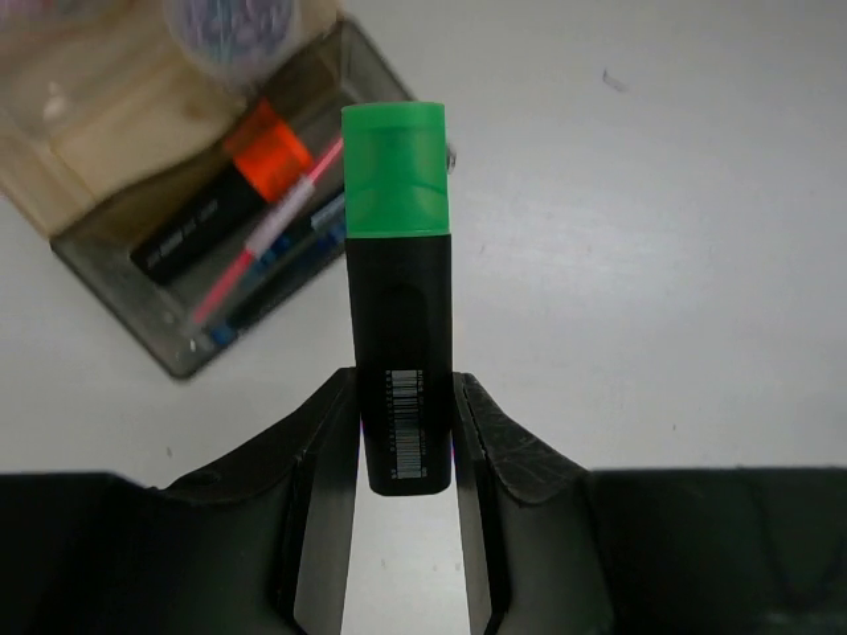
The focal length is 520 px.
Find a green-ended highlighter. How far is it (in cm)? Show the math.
Pixel: (395, 142)
Edges: (394, 103), (406, 495)
Size in the image = √((406 − 394)² + (495 − 103)²) = 392 px
Actual size ≈ 9.8 cm
Distance from the camera = focal length × actual size ÷ size in the image = 520 × 9.8 ÷ 392 = 13.0 cm
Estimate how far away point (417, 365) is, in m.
0.132
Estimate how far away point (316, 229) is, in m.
0.281
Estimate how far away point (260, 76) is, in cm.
22.5
